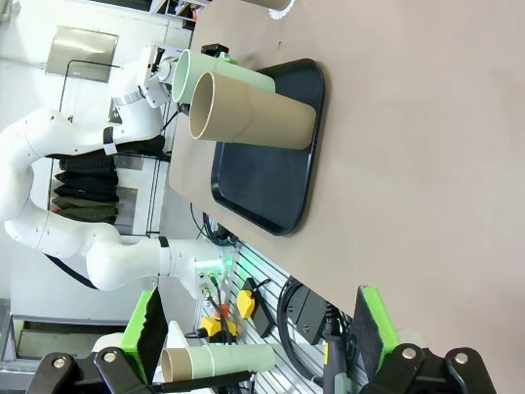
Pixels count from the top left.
**What distance is the tray from the camera at? Use cm. Just the number.**
59.7

**How far is the cup at (232, 110) from where the picture was taken? Use cm. Just the number.**
40.2

**I'm wondering whether the cup at (232, 110) is less wide than 12 cm. True or false?**
True

**how long is the cup at (232, 110) actually, not in the image
Use cm. Just the number.**
16.7

